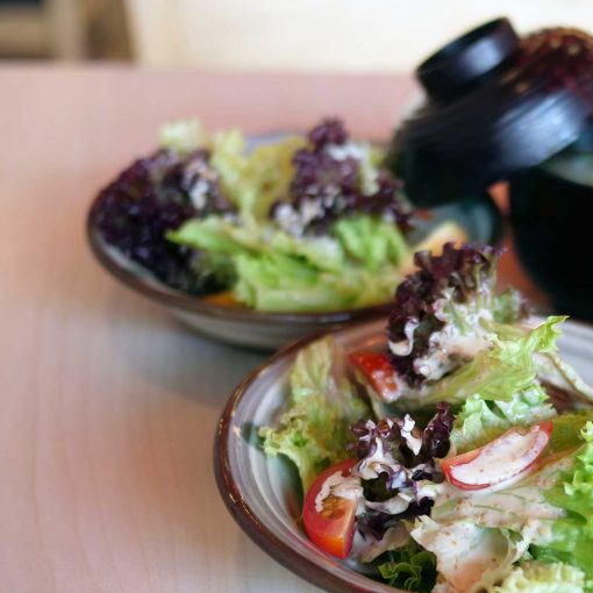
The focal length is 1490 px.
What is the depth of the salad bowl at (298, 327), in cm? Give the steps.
Edge pixels: (89, 249), (504, 241)
Real size: about 15.9 cm
Size in the image = sqrt((504 - 89)^2 + (249 - 241)^2) = 415 px
Depth = focal length * real size / size in the image = 1490 * 15.9 / 415 = 57.1 cm
